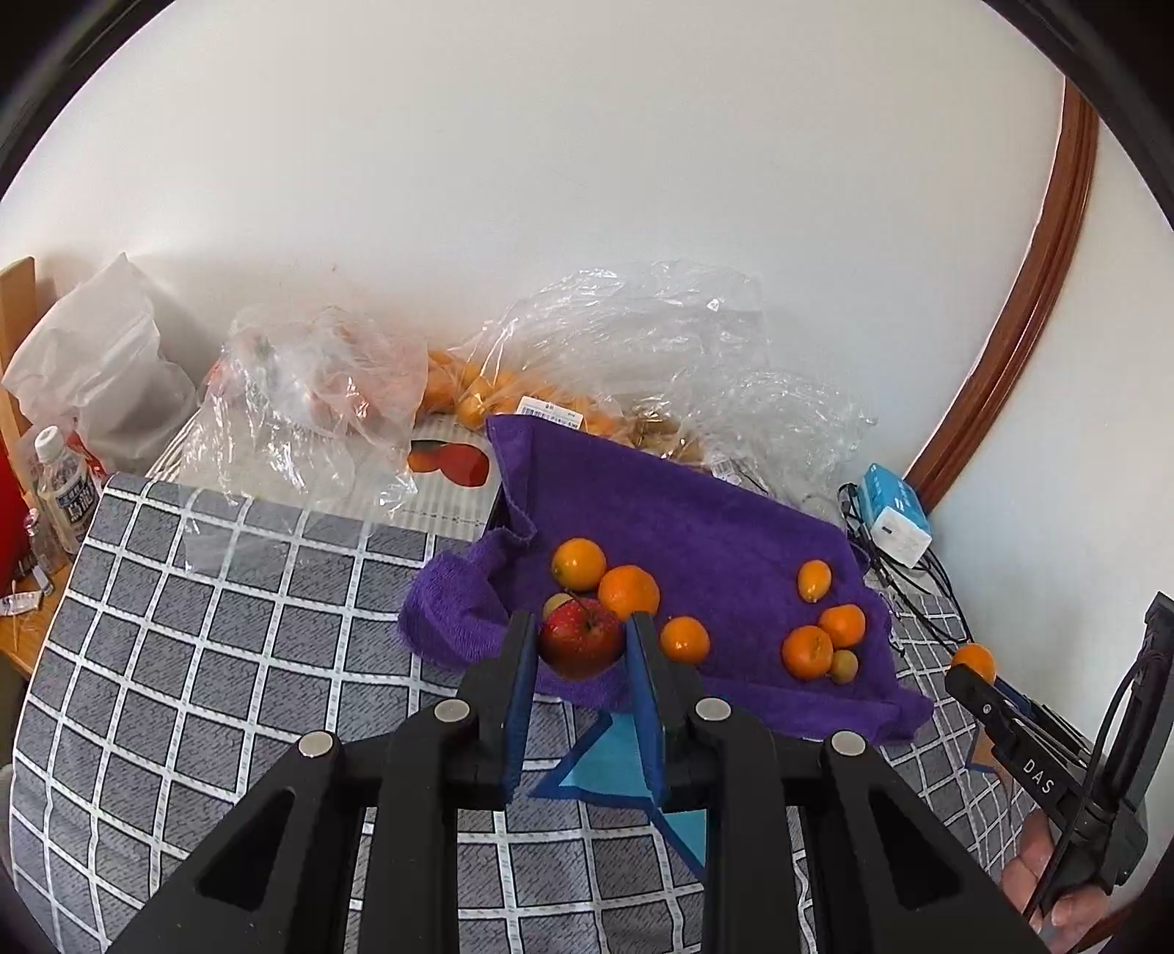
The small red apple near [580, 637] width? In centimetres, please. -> Around 2.1cm across.
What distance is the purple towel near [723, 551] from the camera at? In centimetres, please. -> That's 36.9cm.
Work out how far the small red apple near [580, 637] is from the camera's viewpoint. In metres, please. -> Roughly 0.109m.
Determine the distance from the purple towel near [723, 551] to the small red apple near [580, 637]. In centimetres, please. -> That's roughly 28.7cm.
